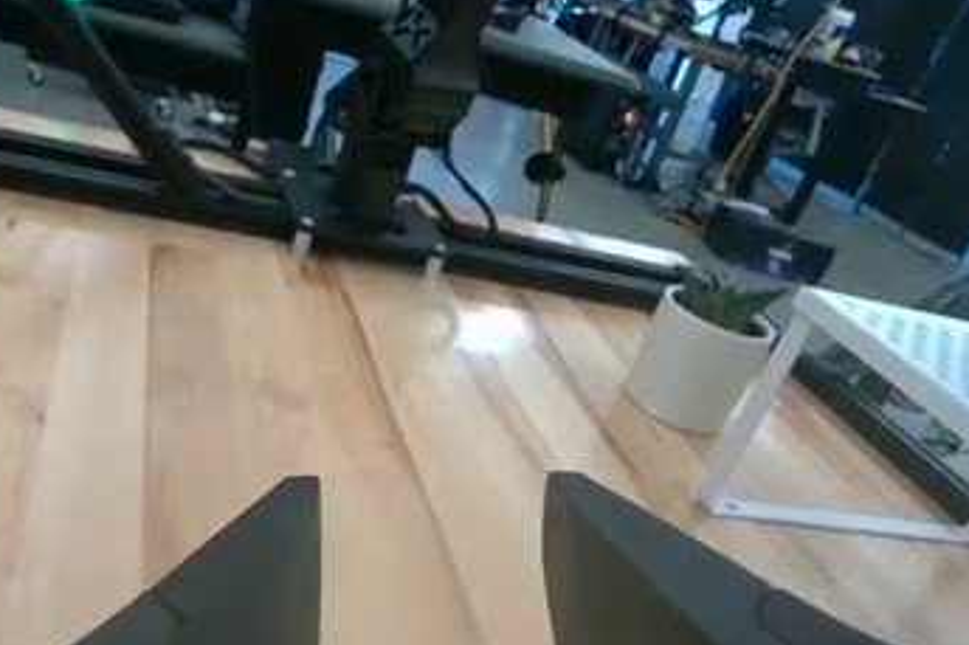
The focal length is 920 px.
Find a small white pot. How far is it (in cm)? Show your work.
Pixel: (697, 364)
Edge pixels: (673, 426), (714, 327)
Apparent size = √((714 − 673)² + (426 − 327)²) = 107 px
Actual size ≈ 7.1 cm
Distance = focal length × actual size / apparent size = 920 × 7.1 / 107 = 61.0 cm
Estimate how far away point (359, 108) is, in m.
0.672
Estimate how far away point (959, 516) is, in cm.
59.5
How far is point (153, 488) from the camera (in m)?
0.401
